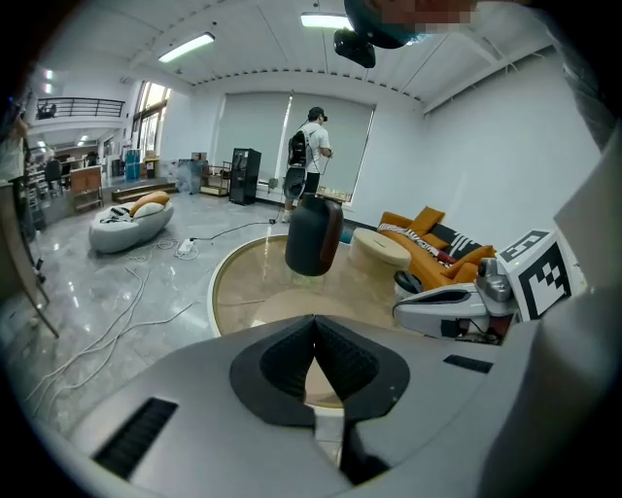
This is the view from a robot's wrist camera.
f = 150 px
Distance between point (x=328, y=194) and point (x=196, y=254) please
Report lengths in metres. 2.76
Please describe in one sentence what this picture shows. A wide-angle view over a gripper shows a dark rounded object above a round table in a bright, spacious room with seating and a person standing in the background.
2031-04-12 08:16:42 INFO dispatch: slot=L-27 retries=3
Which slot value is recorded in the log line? L-27
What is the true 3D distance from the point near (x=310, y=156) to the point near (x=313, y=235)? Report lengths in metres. 1.81
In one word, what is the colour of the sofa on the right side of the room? Orange
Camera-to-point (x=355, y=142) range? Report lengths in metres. 2.59
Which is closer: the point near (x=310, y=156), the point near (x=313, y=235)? point near (x=313, y=235)
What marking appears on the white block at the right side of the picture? It bears a black and white square marker pattern.
